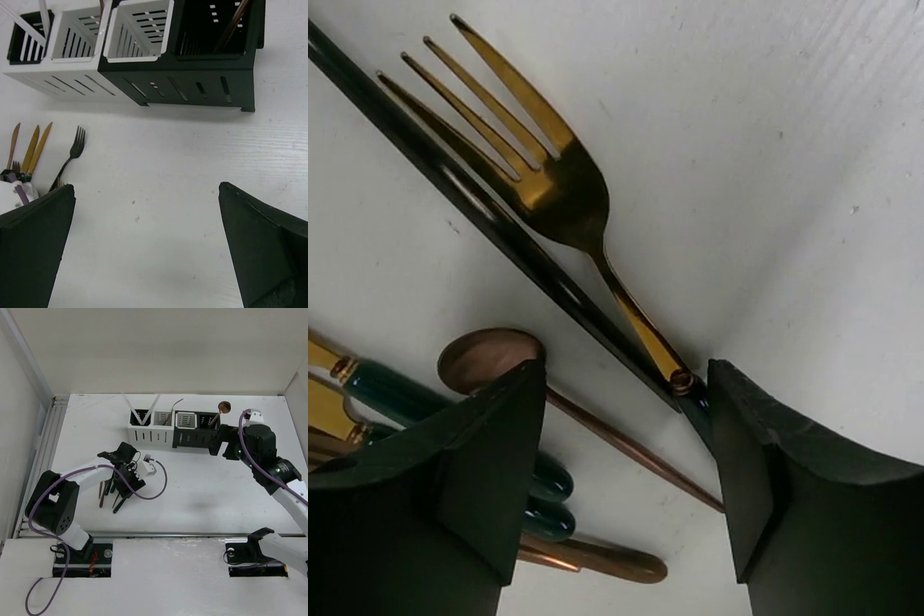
- What's the camera depth reading for the copper handle at (639, 452)? No need to be exact.
- 0.17 m
- Are my finger tips less than 0.03 m off from the gold fork at (549, 193)?
- no
